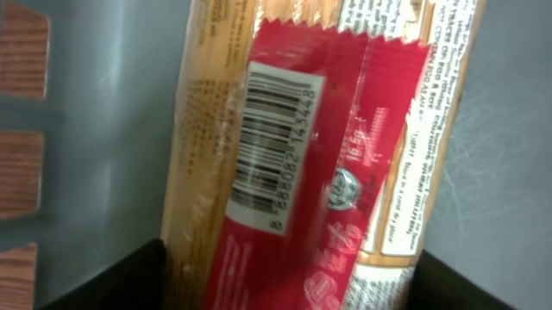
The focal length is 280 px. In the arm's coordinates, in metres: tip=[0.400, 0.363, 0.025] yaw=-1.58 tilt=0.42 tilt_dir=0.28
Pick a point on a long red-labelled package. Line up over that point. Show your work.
Long red-labelled package: at (304, 84)
Spot straight below the gripper: (275, 250)
Offset right in the picture ≈ 0.011 m
Offset up in the picture ≈ 0.049 m
Picture right, in the arm's axes = (cos(yaw), sin(yaw)) = (cos(-1.58), sin(-1.58)) = (-0.009, -1.000)
Picture up, in the arm's axes = (-sin(yaw), cos(yaw)) = (1.000, -0.009)
Move = offset right × picture right + offset up × picture up = 0.011 × (-0.009, -1.000) + 0.049 × (1.000, -0.009) = (0.049, -0.011) m
New position = tip + move = (0.400, 0.363) + (0.049, -0.011) = (0.449, 0.352) m
Length of the move = √(0.049² + (-0.011)²) = 0.050 m
Lined up already (within 0.02 m)? 0.050 ≥ 0.02, so no
